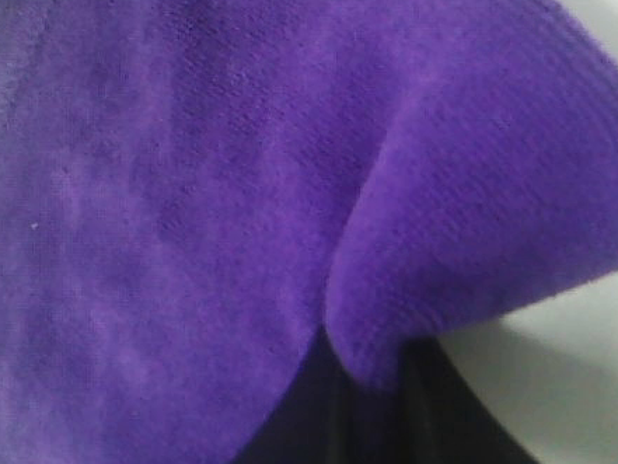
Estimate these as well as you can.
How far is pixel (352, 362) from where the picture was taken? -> Approximately 4 in.
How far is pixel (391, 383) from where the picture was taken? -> Approximately 4 in.
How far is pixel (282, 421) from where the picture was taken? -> Approximately 3 in.
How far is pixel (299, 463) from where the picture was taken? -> Approximately 3 in.
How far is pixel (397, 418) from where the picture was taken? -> Approximately 4 in.
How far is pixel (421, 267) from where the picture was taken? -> Approximately 4 in.
